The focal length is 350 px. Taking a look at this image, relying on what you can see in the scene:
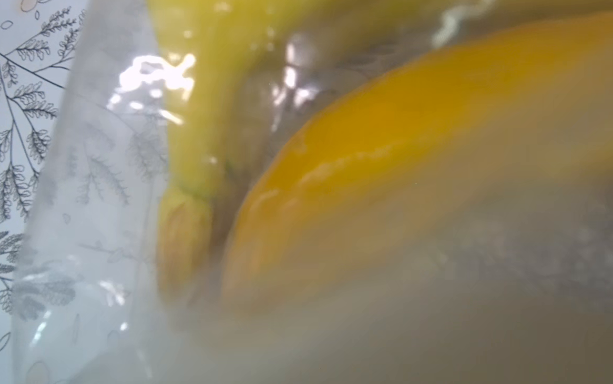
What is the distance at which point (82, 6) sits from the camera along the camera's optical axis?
5.73 inches

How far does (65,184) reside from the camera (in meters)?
0.126

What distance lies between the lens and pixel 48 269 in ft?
0.388

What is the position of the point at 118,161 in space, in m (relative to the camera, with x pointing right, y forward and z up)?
(-0.072, 0.126, 0.011)

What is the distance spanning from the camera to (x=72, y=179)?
12.6cm

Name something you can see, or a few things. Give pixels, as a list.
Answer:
- orange banana (457, 120)

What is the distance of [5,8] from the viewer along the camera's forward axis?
0.491 feet

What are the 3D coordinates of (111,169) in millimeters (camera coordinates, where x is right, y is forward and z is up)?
(-74, 125, 8)

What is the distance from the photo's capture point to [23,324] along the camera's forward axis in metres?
0.114

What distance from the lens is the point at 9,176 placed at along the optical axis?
0.129m

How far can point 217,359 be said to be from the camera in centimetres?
10.6

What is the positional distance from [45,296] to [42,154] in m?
0.053
